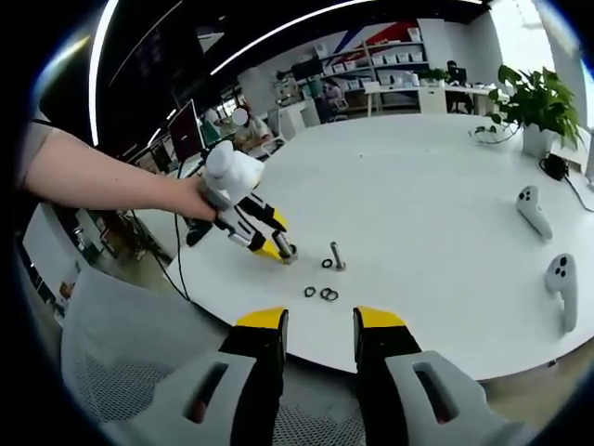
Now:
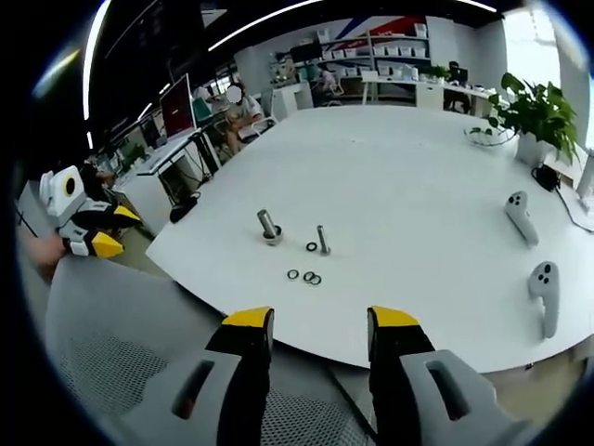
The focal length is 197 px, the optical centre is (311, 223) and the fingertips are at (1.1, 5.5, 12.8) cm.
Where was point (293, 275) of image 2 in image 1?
[310, 292]
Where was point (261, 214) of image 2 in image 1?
[275, 234]
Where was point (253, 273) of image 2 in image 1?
[271, 292]
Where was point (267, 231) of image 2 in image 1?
[283, 251]
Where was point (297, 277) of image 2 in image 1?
[314, 294]
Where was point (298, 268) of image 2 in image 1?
[315, 286]
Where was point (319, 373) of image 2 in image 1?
[339, 387]
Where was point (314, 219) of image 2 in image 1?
[328, 235]
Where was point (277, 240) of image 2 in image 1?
[292, 258]
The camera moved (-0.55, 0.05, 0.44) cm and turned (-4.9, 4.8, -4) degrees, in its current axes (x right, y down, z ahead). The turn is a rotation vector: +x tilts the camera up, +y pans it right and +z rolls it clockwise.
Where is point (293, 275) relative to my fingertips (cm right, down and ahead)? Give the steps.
In image 1: (310, 292)
Lens distortion: small
Corrected for the turn = (310, 292) rotated by (4.9, -4.8, 4) degrees = (290, 273)
Disparity in x = 290 - 293 = -3 px, too small to triangulate
Estimated depth ≈ 30.2 cm
Right of the camera = (x - centre x) · depth / focal length = (293 - 311) · 30.2 / 197 = -2.8 cm
Down from the camera = (y - centre y) · depth / focal length = (275 - 223) · 30.2 / 197 = 8.0 cm
From the fingertips = (right, down, depth) - fingertips = (-2.8, 8.0, 30.2) - (1.1, 5.5, 12.8) = (-3.9, 2.5, 17.4) cm
Between the fingers? no
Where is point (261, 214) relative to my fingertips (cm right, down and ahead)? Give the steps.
In image 1: (275, 234)
Lens distortion: small
Corrected for the turn = (275, 234) rotated by (4.9, -4.8, 4) degrees = (258, 214)
Disparity in x = 258 - 261 = -3 px, too small to triangulate
Estimated depth ≈ 32.5 cm
Right of the camera ≈ -8.5 cm
Down from the camera ≈ -1.5 cm
From the fingertips = (right, down, depth) - fingertips = (-8.5, -1.5, 32.5) - (1.1, 5.5, 12.8) = (-9.6, -7.0, 19.7) cm
Between the fingers? no
